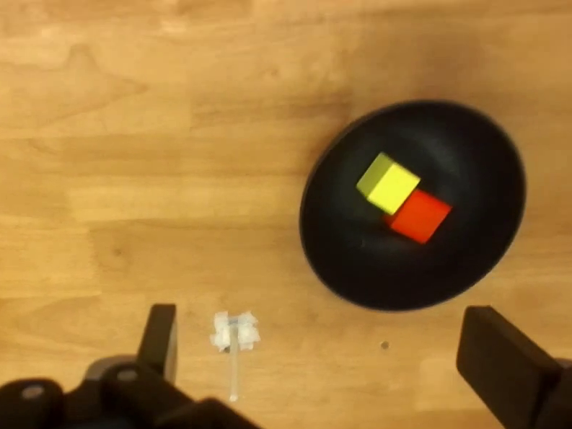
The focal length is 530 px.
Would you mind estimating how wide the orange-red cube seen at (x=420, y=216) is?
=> Around 3.7 cm across.
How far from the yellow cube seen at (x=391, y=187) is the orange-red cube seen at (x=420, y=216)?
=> Approximately 3.8 cm.
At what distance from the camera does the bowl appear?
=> Looks like 47.2 cm.
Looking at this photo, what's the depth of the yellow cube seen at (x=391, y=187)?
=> It's roughly 42.8 cm from the lens.
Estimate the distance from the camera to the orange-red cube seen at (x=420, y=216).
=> 43.9 cm.
